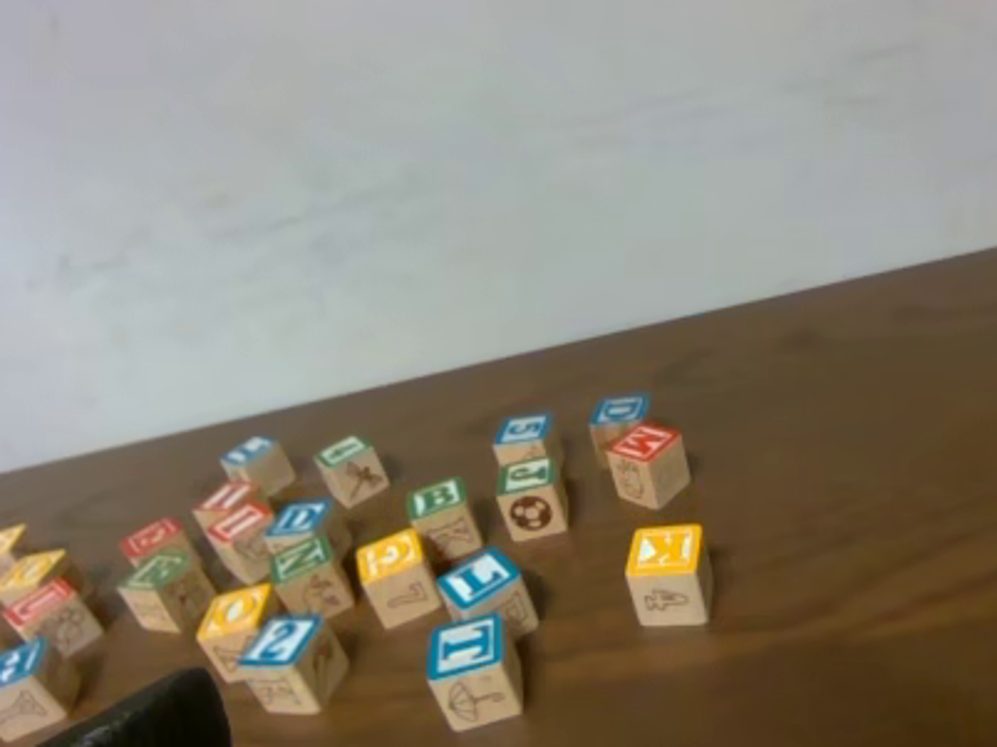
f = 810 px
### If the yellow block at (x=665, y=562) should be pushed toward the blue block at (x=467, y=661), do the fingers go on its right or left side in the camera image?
right

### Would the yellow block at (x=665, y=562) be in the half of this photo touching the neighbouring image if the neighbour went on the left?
no

